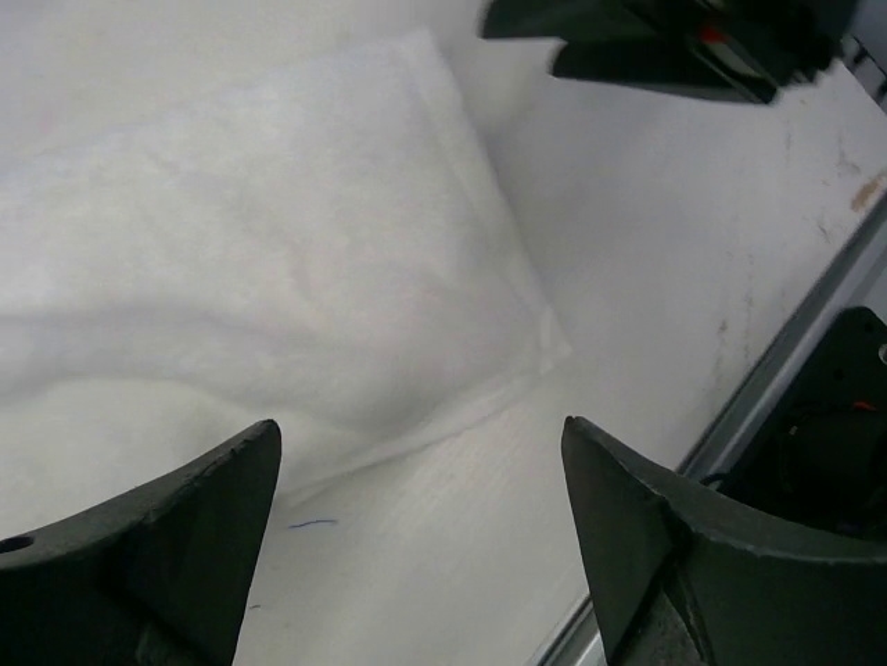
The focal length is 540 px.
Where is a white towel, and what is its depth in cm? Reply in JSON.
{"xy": [291, 250], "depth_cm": 26.6}
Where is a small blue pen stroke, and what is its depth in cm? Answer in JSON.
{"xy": [322, 521], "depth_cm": 26.0}
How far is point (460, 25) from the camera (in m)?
0.29
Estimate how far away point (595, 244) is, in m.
0.30
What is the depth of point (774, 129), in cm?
33.9
